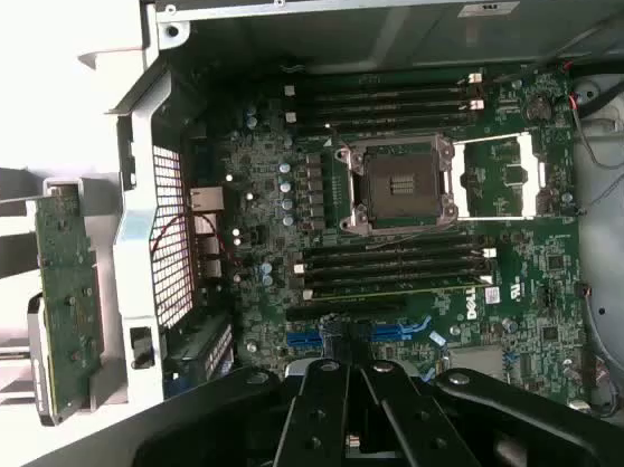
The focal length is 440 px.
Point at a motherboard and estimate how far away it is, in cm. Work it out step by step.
Position in the image: (398, 203)
Edge pixels: (198, 248), (577, 232)
Size in the image = √((577 - 198)² + (248 - 232)²) = 379 px
Real size ≈ 30.4 cm
Distance = focal length · real size / size in the image = 440 · 30.4 / 379 = 35.3 cm
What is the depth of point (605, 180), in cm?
36.8
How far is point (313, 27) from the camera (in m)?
0.26
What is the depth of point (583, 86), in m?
0.37
